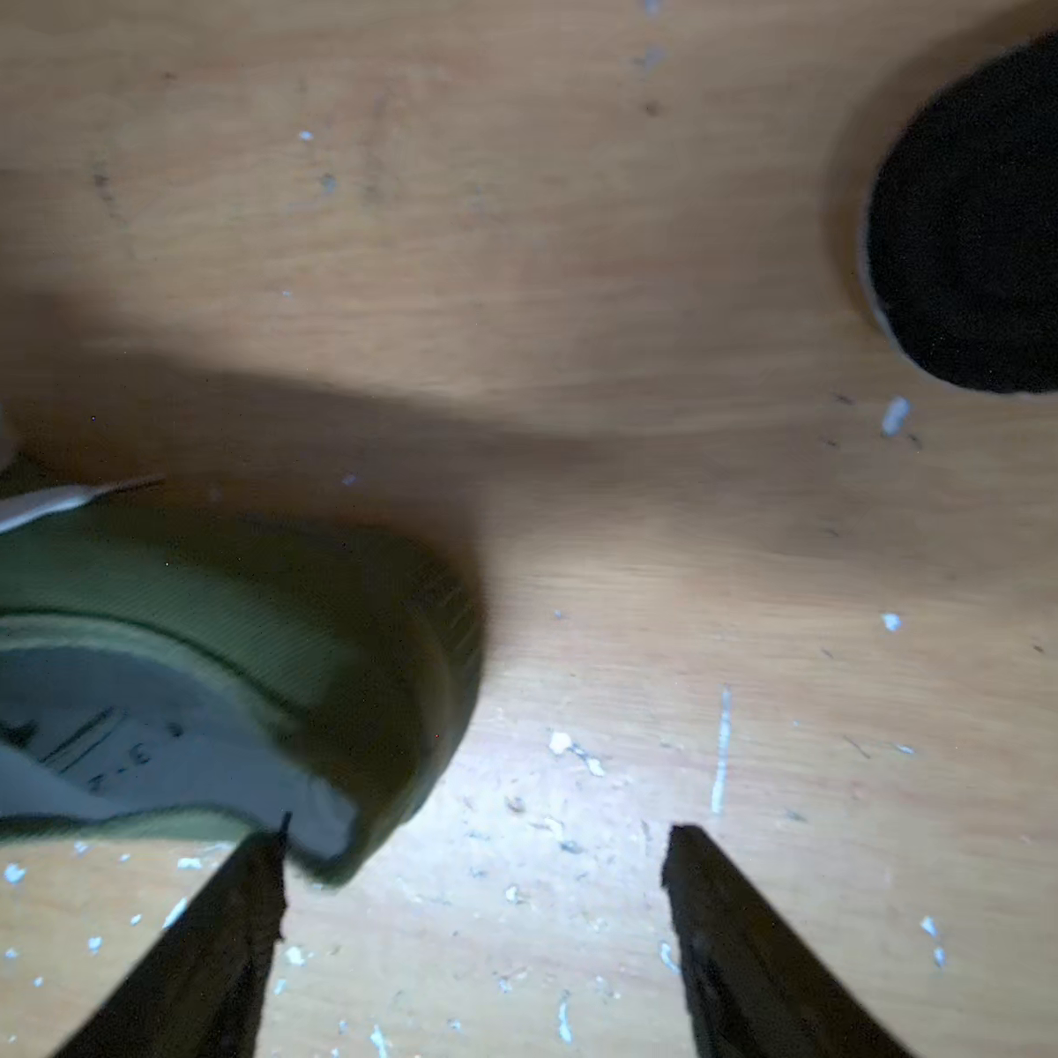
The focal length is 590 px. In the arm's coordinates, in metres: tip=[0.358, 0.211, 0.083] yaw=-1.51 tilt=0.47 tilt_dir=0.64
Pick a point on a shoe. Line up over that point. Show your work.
Shoe: pixel (170, 585)
Where the gripper would land: (526, 701)
Error right in the picture ≈ -0.068 m
Error up in the picture ≈ 0.036 m
Picture right, in the arm's axes = (cos(yaw), sin(yaw)) = (cos(-1.51), sin(-1.51)) = (0.061, -0.998)
Picture up, in the arm's axes = (-sin(yaw), cos(yaw)) = (0.998, 0.061)
Move = error right × picture right + error up × picture up = -0.068 × (0.061, -0.998) + 0.036 × (0.998, 0.061) = (0.032, 0.070) m
Target = tip + move = (0.358, 0.211) + (0.032, 0.070) = (0.390, 0.281) m
Length of the move = √(0.032² + 0.070²) = 0.077 m
Lined up to begin with (within 0.02 m)? 0.077 ≥ 0.02, so no
